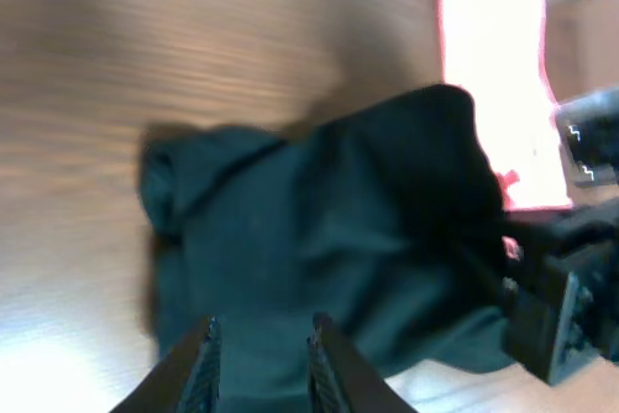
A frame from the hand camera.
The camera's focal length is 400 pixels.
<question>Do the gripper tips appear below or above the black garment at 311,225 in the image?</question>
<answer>below</answer>
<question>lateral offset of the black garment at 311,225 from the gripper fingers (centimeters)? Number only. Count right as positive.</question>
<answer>4.3</answer>
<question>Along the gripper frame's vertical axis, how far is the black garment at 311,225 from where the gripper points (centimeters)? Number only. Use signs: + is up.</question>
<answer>-8.8</answer>
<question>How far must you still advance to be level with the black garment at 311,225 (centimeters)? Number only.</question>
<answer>19.5</answer>
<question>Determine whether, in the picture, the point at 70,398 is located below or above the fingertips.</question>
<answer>below</answer>
